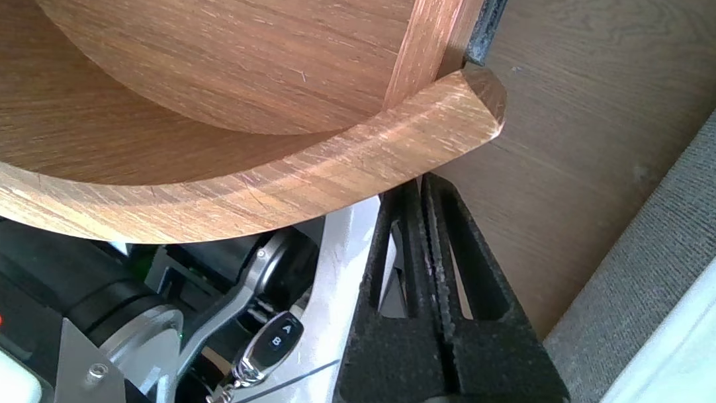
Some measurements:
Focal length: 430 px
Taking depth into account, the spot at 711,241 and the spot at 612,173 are 250 millimeters apart.
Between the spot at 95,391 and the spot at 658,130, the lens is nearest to the spot at 95,391.
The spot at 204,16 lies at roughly 228 millimeters from the camera.
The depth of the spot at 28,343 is 260 millimeters.
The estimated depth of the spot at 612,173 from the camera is 588 millimeters.
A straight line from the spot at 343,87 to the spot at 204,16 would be 86 millimeters long.
